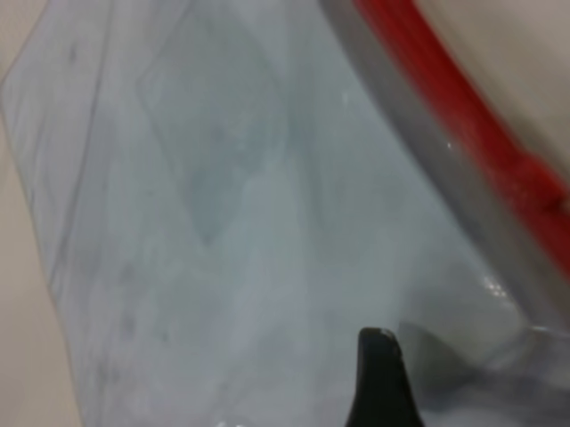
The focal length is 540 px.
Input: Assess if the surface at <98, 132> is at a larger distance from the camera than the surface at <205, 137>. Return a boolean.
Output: true
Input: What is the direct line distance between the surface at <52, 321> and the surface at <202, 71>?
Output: about 162 mm
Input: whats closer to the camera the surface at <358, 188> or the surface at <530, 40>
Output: the surface at <530, 40>
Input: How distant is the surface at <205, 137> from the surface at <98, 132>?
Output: about 82 mm
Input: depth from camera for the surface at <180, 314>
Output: about 224 mm
